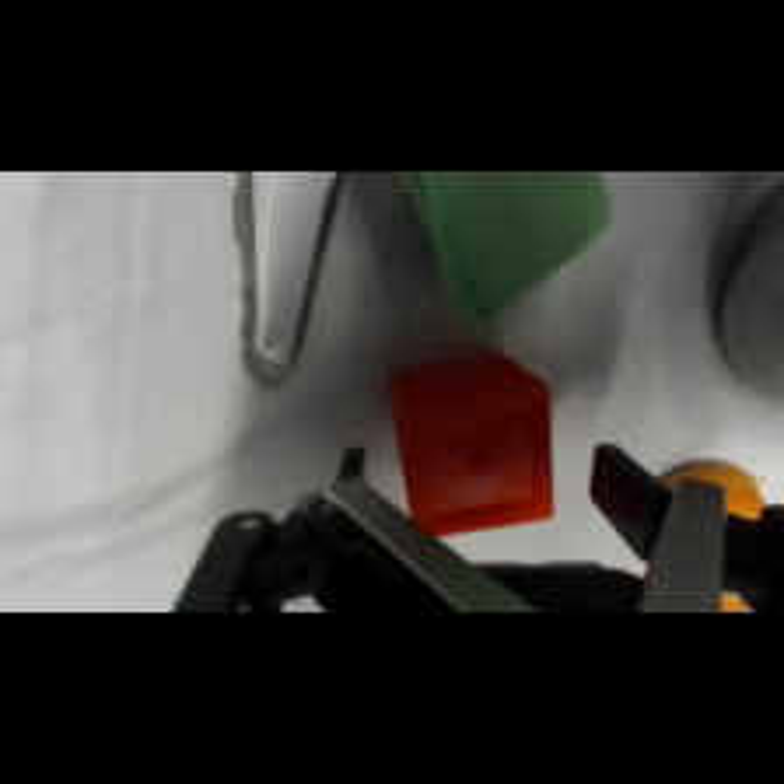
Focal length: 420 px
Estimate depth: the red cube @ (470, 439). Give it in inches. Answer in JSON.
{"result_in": 6.1}

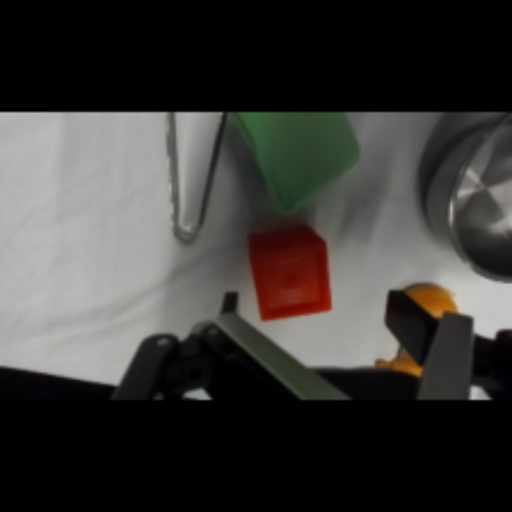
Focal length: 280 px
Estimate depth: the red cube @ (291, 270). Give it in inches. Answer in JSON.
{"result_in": 8.0}

